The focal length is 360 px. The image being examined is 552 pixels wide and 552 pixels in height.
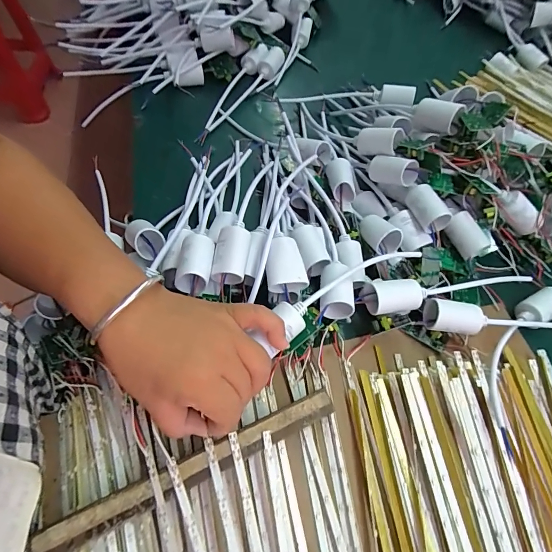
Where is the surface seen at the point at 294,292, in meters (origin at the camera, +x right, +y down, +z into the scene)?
(0.016, 0.014, 0.308)

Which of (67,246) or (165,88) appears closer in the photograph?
(67,246)

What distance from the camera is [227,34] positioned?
0.492m

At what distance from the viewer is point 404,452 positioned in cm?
27.9

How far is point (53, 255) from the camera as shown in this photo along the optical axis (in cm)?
25.1

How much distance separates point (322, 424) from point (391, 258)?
0.157 metres

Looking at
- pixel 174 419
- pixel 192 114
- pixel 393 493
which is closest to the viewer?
pixel 174 419

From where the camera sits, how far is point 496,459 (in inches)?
10.52

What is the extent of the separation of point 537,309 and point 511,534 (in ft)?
0.641

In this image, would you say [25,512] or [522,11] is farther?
[522,11]

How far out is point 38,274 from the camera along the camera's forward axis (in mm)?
256

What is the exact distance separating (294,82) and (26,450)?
2.035ft

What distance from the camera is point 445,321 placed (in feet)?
1.034

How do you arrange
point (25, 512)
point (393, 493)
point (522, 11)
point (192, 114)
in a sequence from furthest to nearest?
point (522, 11) → point (192, 114) → point (393, 493) → point (25, 512)

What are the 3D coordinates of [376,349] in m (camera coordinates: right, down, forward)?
(0.093, 0.068, 0.333)

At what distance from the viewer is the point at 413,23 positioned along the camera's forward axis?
75.4 centimetres

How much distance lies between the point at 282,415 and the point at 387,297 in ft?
0.431

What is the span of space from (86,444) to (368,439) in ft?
0.710

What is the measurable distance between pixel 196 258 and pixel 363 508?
225 mm

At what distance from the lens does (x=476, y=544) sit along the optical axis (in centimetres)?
24.4

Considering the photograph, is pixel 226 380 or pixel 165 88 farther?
pixel 165 88

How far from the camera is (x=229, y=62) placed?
529 millimetres

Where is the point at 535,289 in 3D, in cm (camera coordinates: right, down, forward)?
(26.4, 1.4, 36.7)
